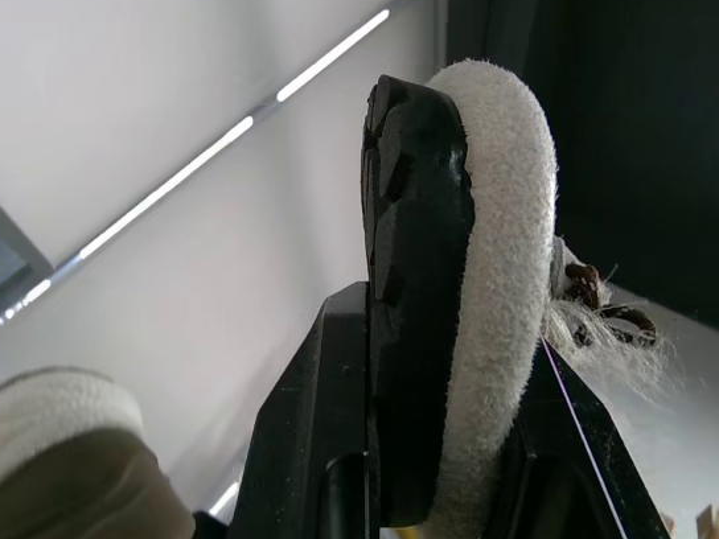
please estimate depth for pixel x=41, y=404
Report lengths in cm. 22.2
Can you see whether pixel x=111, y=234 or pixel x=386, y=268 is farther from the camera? pixel x=111, y=234
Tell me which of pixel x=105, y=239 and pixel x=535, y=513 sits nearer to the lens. pixel x=535, y=513
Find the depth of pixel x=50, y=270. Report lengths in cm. 103.9
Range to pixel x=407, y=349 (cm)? 6.3
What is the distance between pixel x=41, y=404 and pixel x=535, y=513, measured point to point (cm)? 22.6
